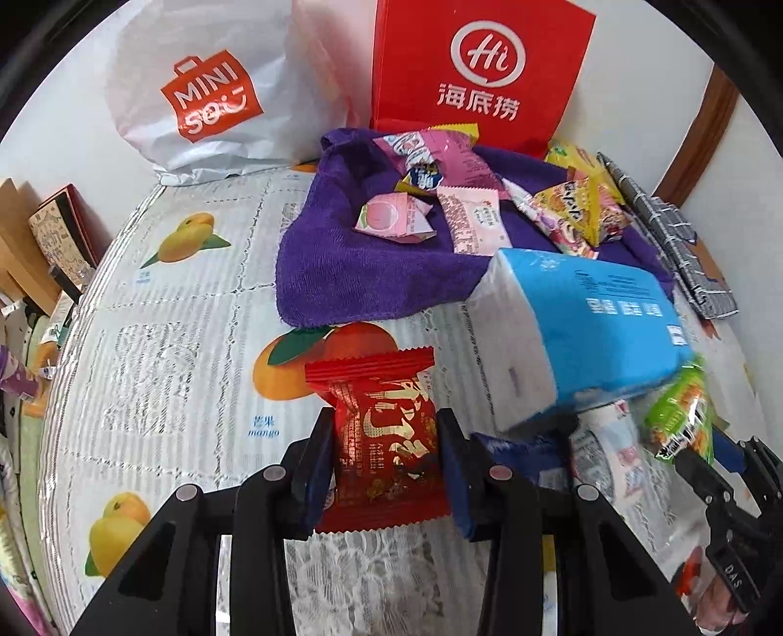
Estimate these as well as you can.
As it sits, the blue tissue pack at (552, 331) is 60mm tall.
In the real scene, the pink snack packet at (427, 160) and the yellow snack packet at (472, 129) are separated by 79mm, point to point.
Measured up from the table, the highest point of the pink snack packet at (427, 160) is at 64mm.
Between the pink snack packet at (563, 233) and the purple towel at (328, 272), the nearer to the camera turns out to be the purple towel.
